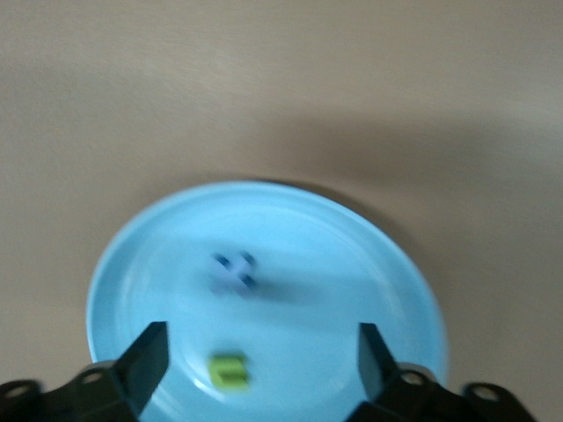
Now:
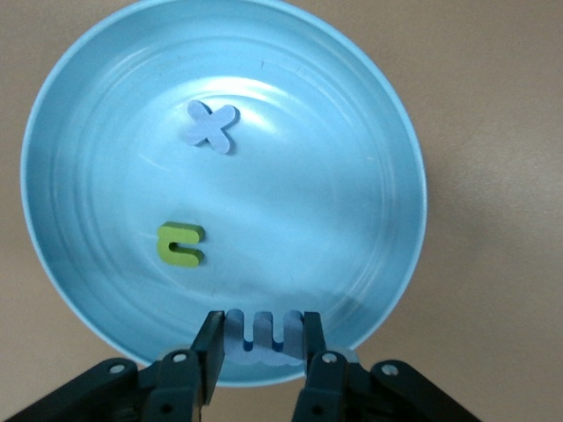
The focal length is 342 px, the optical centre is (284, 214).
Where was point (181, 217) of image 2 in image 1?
[225, 350]
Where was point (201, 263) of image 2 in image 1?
[250, 384]
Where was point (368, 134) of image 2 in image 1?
[369, 261]
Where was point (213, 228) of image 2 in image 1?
[253, 354]
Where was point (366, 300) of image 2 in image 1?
hidden
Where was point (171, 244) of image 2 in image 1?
[221, 376]
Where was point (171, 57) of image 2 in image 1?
[187, 232]
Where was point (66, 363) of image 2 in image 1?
out of view
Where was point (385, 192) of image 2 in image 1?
[399, 306]
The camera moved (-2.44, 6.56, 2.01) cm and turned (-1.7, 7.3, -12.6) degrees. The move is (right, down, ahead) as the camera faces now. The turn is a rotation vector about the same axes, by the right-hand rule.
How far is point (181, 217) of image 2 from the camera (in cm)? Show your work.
Same point in image 1: (225, 350)
Lens distortion: small
Without the rotation = (225, 350) rotated by (1.7, -7.3, 12.6) degrees = (152, 322)
Shift in y = 322 - 217 = 105 px
Pixels from centre = 322 - 214 = 108 px
Depth = (focal length * move down - pixels from centre * move ahead) / shift = (342 * 6.56 - 108 * 2.01) / 105 = (2243.52 - 217.08) / 105 = 2026.44 / 105 = 19.3 cm
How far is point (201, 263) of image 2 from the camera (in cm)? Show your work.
Same point in image 1: (250, 384)
Lens distortion: small
Without the rotation = (250, 384) rotated by (1.7, -7.3, 12.6) degrees = (170, 360)
Shift in y = 360 - 263 = 97 px
Pixels from centre = 360 - 214 = 146 px
Depth = (focal length * move down - pixels from centre * move ahead) / shift = (342 * 6.56 - 146 * 2.01) / 97 = (2243.52 - 293.46) / 97 = 1950.06 / 97 = 20.1 cm
